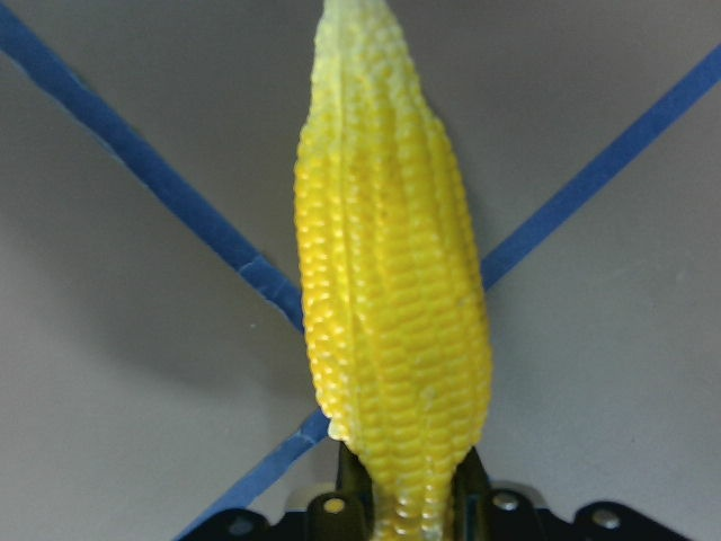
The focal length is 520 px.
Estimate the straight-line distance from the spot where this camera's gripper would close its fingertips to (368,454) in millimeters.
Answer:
36

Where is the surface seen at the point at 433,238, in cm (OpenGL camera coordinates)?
(1.7, 0.8, -12.5)

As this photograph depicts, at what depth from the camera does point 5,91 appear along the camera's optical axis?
0.146m

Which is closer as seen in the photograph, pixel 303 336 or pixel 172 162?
pixel 172 162

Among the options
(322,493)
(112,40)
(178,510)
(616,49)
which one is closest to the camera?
(322,493)

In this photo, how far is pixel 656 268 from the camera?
19.1 cm

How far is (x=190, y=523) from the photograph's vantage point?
0.627ft

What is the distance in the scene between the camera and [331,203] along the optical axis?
0.126 m

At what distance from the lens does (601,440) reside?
0.208 meters

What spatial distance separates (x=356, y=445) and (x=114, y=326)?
0.299ft

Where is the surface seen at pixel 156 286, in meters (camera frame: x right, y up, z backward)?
(-0.066, -0.005, -0.167)

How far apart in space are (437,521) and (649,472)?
0.154 metres

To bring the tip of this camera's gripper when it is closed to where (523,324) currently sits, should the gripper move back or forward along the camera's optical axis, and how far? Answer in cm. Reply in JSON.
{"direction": "forward", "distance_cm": 2.9}

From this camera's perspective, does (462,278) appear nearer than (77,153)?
Yes

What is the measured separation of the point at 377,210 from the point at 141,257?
8.4 cm

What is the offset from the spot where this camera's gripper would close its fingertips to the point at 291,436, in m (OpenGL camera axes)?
(-0.038, -0.002, -0.028)

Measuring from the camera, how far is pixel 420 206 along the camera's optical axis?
0.125 m

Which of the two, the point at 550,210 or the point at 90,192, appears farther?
the point at 550,210

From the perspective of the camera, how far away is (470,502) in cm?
11.4

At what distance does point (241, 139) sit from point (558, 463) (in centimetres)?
17.1

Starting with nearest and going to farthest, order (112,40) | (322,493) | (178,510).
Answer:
(322,493)
(112,40)
(178,510)

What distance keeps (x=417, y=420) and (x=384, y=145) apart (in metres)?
0.066

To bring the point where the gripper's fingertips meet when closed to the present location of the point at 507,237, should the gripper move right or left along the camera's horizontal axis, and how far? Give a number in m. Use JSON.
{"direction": "right", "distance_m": 0.037}

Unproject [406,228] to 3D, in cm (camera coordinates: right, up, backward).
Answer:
(1.0, 1.1, -12.4)

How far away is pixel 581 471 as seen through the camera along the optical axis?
211mm

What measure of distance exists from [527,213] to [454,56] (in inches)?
2.24

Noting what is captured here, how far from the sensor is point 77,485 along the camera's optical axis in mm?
181
